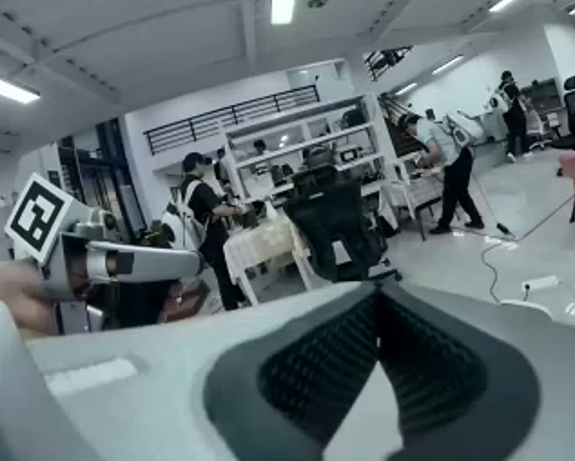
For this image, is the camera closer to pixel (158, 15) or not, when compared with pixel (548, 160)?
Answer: yep
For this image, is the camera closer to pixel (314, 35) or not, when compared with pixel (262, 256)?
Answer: nope
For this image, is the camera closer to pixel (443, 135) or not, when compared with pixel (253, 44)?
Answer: yep
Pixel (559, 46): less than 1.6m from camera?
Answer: nope
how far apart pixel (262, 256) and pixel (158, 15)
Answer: 2.47m
